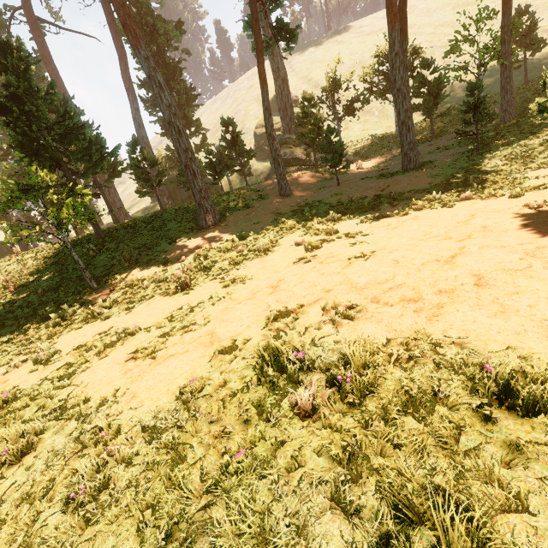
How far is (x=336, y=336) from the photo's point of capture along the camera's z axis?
407 centimetres

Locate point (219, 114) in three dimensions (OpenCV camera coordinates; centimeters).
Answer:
(-1384, -4065, 6975)

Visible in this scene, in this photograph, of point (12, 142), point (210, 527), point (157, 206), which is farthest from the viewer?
point (157, 206)

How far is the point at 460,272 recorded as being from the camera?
4.88 meters

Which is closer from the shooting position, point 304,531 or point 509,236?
point 304,531

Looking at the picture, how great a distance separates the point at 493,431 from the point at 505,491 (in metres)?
0.51

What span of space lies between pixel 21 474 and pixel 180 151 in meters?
14.6

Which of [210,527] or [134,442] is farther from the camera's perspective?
[134,442]

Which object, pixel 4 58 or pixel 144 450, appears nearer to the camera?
pixel 144 450

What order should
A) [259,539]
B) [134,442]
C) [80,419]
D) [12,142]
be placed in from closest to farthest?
[259,539]
[134,442]
[80,419]
[12,142]

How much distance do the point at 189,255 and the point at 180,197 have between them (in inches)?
913

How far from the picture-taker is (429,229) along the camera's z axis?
892cm

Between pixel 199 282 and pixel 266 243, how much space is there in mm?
3005

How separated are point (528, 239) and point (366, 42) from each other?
2682 inches

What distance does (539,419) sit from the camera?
7.15 ft

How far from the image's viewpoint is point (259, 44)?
15.5 m

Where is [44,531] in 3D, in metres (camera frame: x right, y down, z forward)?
(-2.25, 2.53, 2.69)

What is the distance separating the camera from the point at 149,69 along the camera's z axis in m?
13.3

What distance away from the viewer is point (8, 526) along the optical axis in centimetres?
282

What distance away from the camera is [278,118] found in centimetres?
3981

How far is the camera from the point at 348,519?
76.7 inches

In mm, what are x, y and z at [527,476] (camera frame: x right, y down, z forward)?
(1714, 1367, 1850)

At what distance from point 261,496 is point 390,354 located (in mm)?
2036
